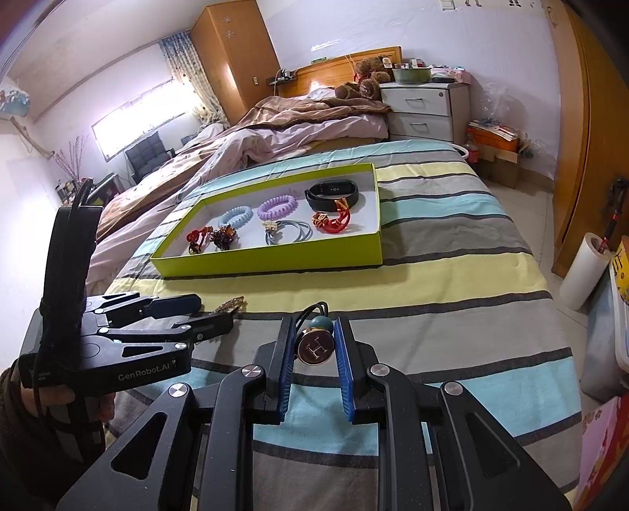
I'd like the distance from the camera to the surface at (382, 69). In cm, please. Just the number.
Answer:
107.4
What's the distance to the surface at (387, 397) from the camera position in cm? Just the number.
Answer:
6.5
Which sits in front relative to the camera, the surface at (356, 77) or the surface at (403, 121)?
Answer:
surface at (403, 121)
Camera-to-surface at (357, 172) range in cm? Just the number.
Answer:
29.0
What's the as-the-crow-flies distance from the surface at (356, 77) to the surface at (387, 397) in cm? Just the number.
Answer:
182.4
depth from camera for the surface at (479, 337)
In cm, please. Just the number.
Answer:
12.6
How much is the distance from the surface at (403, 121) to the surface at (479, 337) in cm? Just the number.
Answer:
128.4
